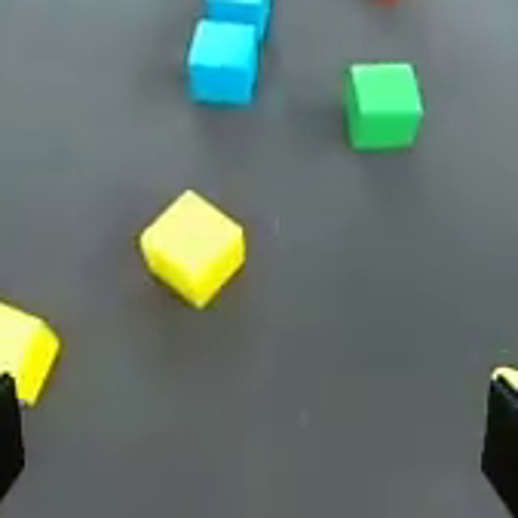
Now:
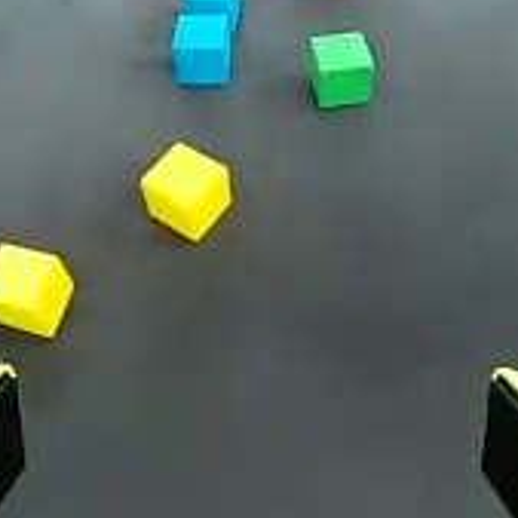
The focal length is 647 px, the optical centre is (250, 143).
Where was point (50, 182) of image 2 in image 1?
[41, 212]
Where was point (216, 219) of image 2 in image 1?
[223, 283]
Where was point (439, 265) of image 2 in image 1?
[469, 356]
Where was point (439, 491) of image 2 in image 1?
out of view
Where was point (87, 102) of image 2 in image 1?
[88, 114]
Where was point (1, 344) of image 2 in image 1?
out of view
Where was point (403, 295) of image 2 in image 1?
[425, 389]
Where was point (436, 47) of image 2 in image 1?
[489, 80]
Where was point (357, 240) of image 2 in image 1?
[381, 319]
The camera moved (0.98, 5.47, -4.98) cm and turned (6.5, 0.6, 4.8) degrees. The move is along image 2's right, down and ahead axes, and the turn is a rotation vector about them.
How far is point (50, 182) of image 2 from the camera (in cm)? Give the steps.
Same point in image 1: (41, 212)
Lens distortion: too large to triangulate
Depth by eye ≈ 34.6 cm
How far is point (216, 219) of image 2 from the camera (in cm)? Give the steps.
Same point in image 1: (223, 283)
Lens distortion: small
Corrected for the turn = (223, 283) rotated by (-6.5, -0.6, -4.8) degrees = (231, 364)
Shift in y = 364 - 219 = 145 px
Pixels from centre = 364 - 143 = 221 px
Depth = (focal length × move down - pixels from centre × move ahead) / shift = (647 × 5.47 - 221 × (-4.98)) / 145 = (3539.09 - (-1100.58)) / 145 = 4639.67 / 145 = 32.0 cm
